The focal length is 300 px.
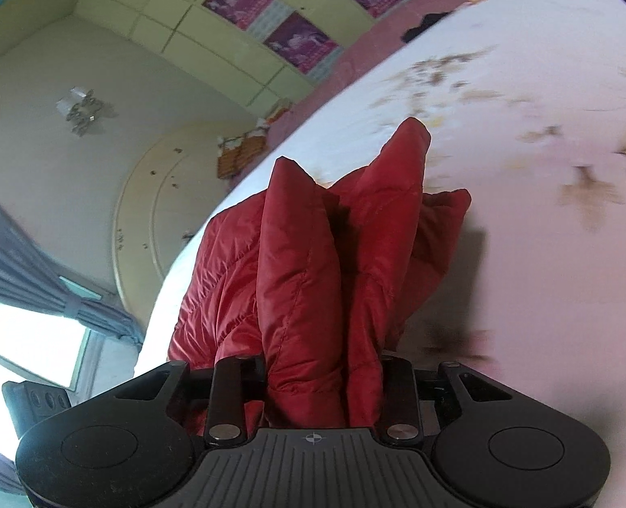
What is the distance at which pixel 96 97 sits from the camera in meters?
1.49

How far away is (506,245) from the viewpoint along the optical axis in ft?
0.59

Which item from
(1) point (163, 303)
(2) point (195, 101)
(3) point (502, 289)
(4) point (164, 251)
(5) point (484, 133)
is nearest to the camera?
(3) point (502, 289)

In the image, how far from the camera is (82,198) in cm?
129.6

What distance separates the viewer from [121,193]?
1.43 metres

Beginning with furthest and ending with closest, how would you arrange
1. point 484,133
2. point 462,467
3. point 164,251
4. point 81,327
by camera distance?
1. point 164,251
2. point 81,327
3. point 484,133
4. point 462,467

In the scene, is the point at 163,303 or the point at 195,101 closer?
the point at 163,303

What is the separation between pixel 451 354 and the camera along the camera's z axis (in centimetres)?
17.8

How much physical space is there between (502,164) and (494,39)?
23.1cm

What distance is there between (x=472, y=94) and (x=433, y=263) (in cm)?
24.8

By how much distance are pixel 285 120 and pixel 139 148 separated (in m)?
0.99

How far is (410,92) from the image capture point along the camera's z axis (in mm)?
360

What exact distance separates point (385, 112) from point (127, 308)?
1389 millimetres

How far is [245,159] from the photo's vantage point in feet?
6.29

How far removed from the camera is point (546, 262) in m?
0.15

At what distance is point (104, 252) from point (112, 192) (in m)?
0.37

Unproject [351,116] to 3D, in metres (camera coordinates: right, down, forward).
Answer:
(0.061, -0.222, 0.452)

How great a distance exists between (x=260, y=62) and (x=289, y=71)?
25.5 cm

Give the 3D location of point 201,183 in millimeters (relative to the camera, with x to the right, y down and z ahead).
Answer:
(-715, -459, 1830)

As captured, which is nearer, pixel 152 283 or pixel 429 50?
pixel 429 50

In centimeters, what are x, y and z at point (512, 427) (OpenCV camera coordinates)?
(4.7, 4.0, 5.1)

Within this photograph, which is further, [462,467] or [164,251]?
[164,251]

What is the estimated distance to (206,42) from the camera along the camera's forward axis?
1963mm
